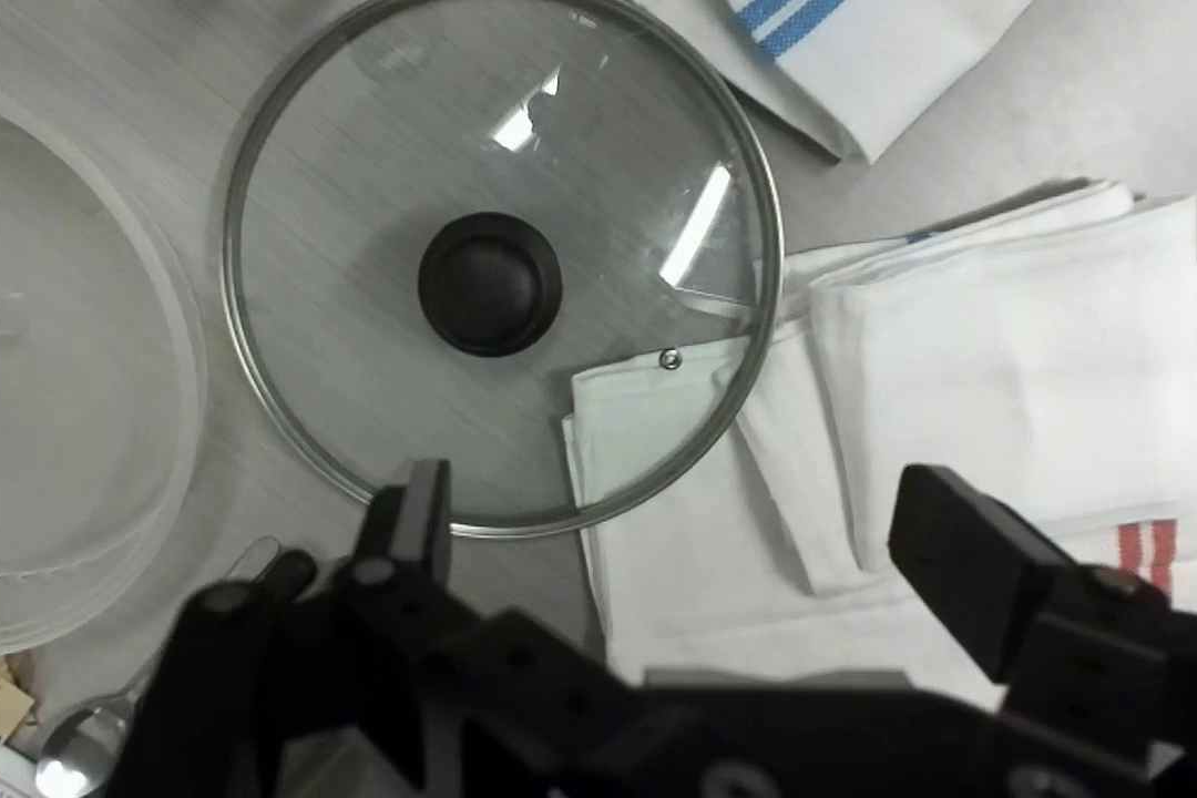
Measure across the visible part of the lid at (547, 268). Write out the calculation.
Physical size ≈ 24.7 cm
Endpoints: (224, 268), (779, 268)
Apparent size = 779 − 224 = 555 px
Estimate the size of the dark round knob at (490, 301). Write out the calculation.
Physical size ≈ 5.6 cm
Endpoints: (490, 213), (490, 356)
Apparent size = 356 − 213 = 143 px
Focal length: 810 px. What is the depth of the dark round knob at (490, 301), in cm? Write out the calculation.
Distance from the camera = focal length × physical size ÷ apparent size = 810 × 5.6 ÷ 143 = 31.7 cm
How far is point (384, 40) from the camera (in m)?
0.345
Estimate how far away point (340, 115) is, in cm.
35.4
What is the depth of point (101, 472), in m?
0.404
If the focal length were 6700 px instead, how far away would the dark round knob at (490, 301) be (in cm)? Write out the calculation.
Distance from the camera = focal length × physical size ÷ apparent size = 6700 × 5.6 ÷ 143 = 262.4 cm
